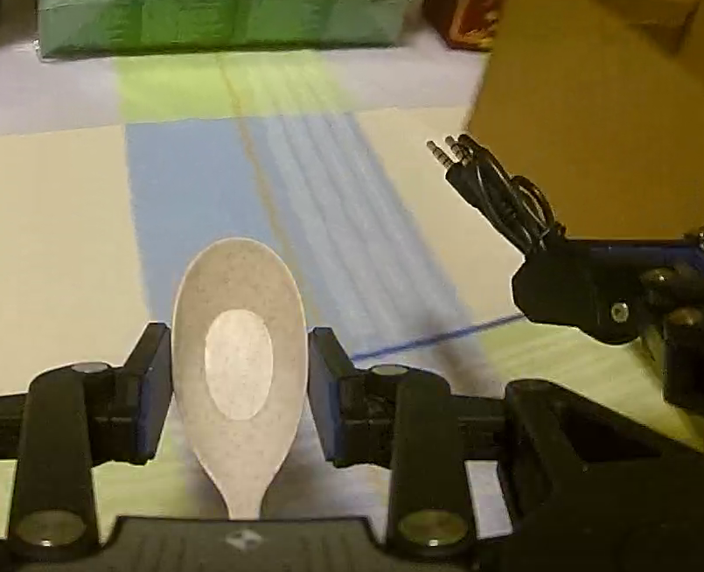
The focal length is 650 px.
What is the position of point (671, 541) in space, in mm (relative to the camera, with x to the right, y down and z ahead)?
(35, 28, 60)

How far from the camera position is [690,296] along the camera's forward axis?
122 mm

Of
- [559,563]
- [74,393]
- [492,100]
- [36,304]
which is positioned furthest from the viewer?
[492,100]

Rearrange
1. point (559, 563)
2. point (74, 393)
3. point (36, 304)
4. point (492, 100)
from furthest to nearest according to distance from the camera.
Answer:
point (492, 100) → point (36, 304) → point (74, 393) → point (559, 563)

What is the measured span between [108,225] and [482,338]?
18.7cm

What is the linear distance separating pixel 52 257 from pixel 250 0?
22.3 cm

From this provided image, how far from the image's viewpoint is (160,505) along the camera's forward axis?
0.20 metres

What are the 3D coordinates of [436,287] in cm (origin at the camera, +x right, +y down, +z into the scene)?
(4.2, 0.1, 32.2)

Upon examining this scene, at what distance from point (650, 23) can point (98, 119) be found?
0.37 metres

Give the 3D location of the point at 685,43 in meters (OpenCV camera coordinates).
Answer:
(0.264, -0.171, 0.428)

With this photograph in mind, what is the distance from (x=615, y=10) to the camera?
14.29 inches

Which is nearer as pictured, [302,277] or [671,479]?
[671,479]

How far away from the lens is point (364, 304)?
11.97 inches

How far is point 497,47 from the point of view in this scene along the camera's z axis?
0.36 metres

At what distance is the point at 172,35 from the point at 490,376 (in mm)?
290

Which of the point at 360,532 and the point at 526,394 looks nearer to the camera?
the point at 360,532

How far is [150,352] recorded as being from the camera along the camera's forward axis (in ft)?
0.40

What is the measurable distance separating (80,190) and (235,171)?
8.4 centimetres

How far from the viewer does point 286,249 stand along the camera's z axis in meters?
0.32

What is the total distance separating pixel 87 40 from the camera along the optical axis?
368mm

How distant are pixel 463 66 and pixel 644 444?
446 millimetres

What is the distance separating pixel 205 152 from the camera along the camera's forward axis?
1.142 ft
